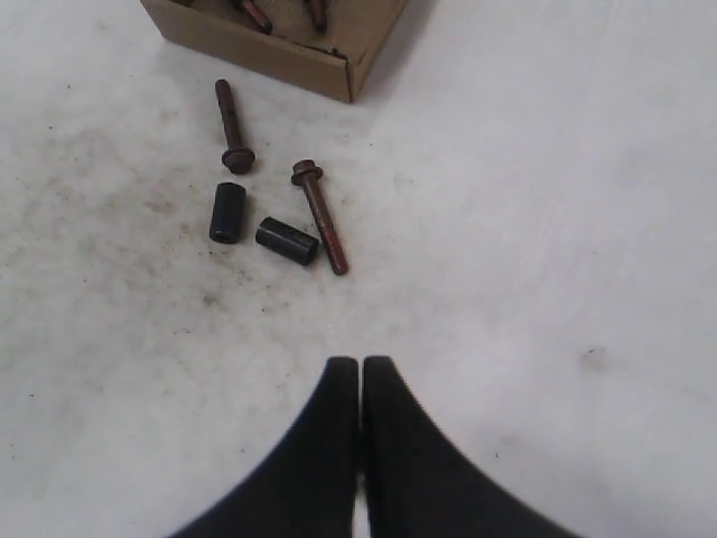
Which has the larger depth value, the box near <281, 50> or the surface at <37, 503>? the box near <281, 50>
what depth is the surface at <456, 85> at 37.6 centimeters
How far does the camera sit from the surface at <199, 95>? 38.0 centimeters
What's the 3D distance the surface at <64, 330> to the box near <281, 50>? 21.2 centimeters
